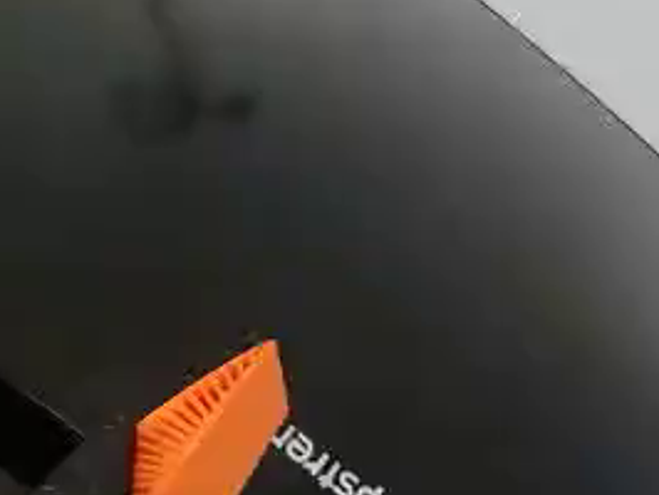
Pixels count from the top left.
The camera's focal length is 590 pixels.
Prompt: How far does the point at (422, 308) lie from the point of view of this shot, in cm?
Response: It's about 27 cm away.

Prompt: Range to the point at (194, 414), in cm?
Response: It's about 16 cm away.

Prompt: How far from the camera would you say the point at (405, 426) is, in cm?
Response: Close to 22 cm.

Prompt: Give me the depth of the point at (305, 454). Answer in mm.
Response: It's 205 mm away.

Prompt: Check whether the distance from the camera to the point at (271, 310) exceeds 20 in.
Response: No.

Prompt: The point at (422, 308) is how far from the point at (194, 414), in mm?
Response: Around 131 mm.

